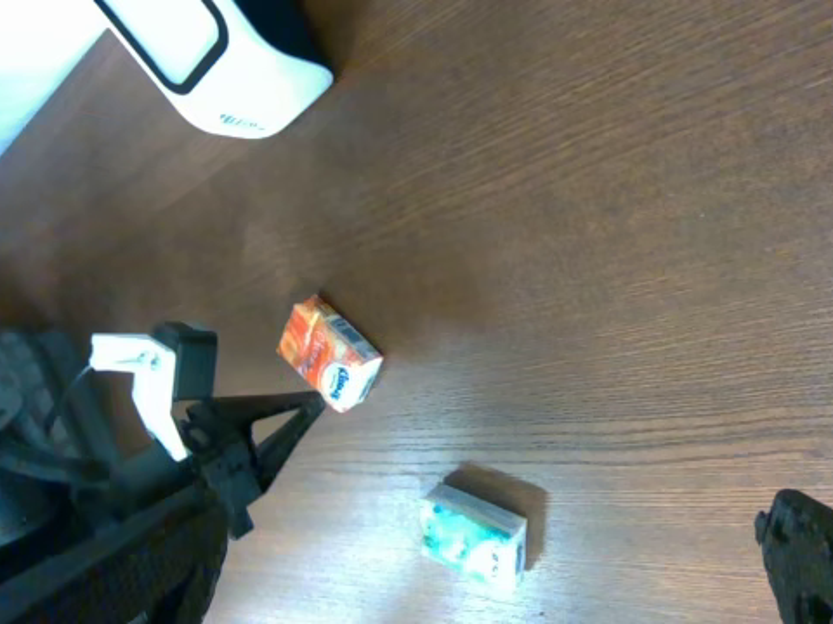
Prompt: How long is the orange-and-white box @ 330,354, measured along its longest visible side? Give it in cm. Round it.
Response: Roughly 8 cm

